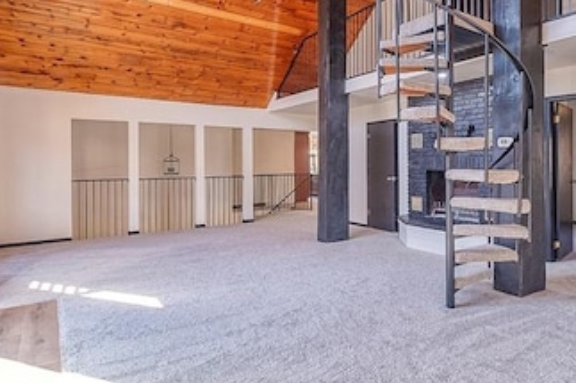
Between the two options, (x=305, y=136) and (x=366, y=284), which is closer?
(x=366, y=284)

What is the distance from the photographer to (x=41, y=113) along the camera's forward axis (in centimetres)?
726

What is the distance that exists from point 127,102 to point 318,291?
210 inches

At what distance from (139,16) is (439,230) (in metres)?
4.99

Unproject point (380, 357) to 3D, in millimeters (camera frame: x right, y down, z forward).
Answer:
(583, 997, 2816)

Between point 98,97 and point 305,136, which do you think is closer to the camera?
point 98,97

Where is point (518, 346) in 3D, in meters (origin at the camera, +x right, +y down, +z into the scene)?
(1.50, 0.99, 2.88)

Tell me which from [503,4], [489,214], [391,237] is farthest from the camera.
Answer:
[391,237]

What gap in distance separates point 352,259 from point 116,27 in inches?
179

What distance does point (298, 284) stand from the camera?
14.9 feet

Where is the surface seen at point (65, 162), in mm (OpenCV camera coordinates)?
(-3366, -480, 7503)

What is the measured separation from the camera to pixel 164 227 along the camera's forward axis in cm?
1026

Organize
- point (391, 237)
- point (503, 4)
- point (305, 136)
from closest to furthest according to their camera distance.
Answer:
1. point (503, 4)
2. point (391, 237)
3. point (305, 136)

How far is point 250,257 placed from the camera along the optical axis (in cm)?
586

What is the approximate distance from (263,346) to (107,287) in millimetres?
2230

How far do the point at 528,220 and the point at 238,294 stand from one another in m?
2.65

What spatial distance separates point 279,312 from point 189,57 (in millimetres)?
5104

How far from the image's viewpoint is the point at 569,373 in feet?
8.19

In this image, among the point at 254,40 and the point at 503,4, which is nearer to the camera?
the point at 503,4

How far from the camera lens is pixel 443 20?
3994mm

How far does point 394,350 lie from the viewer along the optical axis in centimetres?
291

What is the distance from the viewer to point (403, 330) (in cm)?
323

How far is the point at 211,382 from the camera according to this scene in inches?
104
